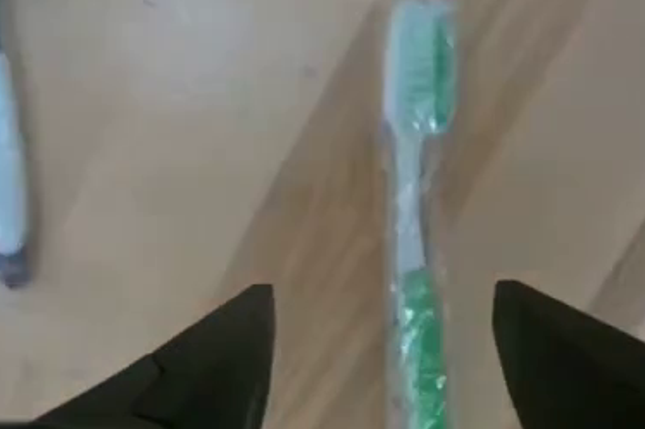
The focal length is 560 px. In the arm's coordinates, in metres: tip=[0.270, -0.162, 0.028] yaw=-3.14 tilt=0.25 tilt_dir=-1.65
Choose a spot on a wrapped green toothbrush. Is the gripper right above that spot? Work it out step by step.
Wrapped green toothbrush: pixel (414, 230)
Where the gripper would land: (376, 259)
Offset right in the picture ≈ 0.010 m
Offset up in the picture ≈ 0.008 m
Picture right, in the arm's axes = (cos(yaw), sin(yaw)) = (cos(-3.14), sin(-3.14)) = (-1.000, -0.002)
Picture up, in the arm's axes = (-sin(yaw), cos(yaw)) = (0.002, -1.000)
Move = offset right × picture right + offset up × picture up = 0.010 × (-1.000, -0.002) + 0.008 × (0.002, -1.000) = (-0.010, -0.008) m
New position = tip + move = (0.270, -0.162) + (-0.010, -0.008) = (0.260, -0.170) m
Length of the move = √((-0.010)² + (-0.008)²) = 0.013 m
Lined up (within 0.02 m)? 0.013 < 0.02, so yes
